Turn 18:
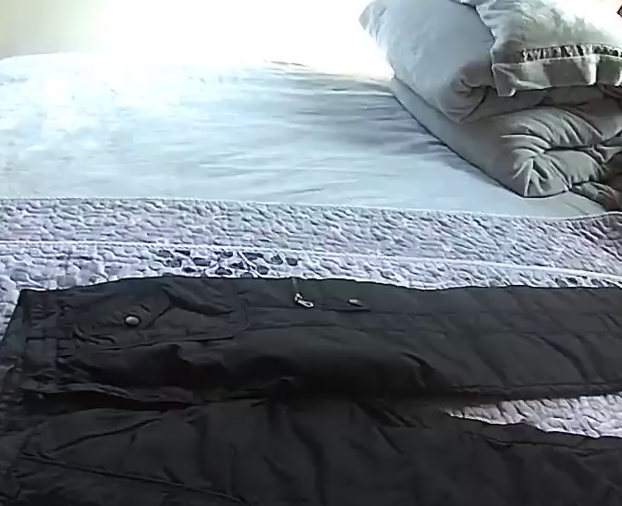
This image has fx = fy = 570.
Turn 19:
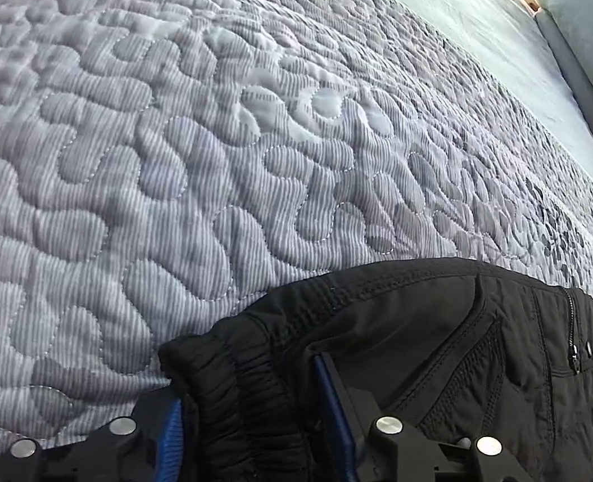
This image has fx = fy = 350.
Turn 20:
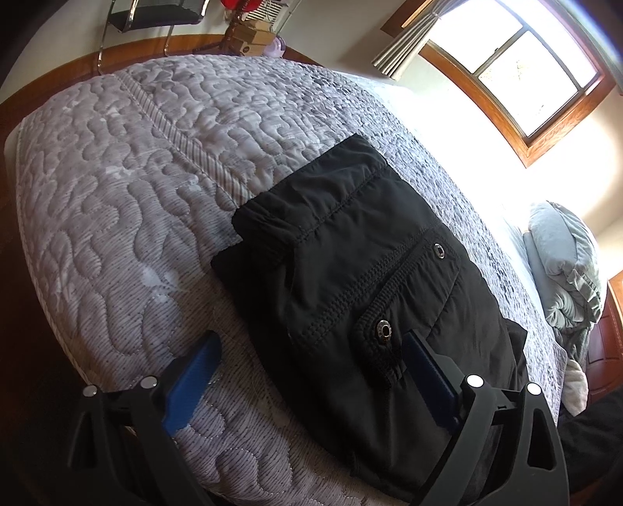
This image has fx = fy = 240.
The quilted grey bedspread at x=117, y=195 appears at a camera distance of 4 in.
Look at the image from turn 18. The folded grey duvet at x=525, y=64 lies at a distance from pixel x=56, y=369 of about 40 in.
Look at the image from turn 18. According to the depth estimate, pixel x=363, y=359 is 22 in from the camera.
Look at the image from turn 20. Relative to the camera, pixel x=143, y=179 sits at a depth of 5 in.
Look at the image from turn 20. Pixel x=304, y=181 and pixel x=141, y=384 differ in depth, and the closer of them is pixel x=141, y=384.
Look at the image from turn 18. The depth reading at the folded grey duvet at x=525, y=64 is 42 in.
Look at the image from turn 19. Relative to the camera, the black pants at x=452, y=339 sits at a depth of 6 in.
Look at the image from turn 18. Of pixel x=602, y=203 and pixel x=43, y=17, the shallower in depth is pixel x=602, y=203.
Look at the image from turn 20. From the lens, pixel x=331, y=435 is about 4 in away.
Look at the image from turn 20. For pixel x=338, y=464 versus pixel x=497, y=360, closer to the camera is pixel x=338, y=464.
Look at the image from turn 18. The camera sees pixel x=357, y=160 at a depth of 45 in.
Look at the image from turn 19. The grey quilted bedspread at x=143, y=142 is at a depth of 5 in.
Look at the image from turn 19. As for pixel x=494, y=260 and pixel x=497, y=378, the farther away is pixel x=494, y=260.
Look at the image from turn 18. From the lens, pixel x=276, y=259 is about 31 in away.
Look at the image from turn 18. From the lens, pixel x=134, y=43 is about 81 in away.
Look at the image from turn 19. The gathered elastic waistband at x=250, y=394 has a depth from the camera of 4 in.
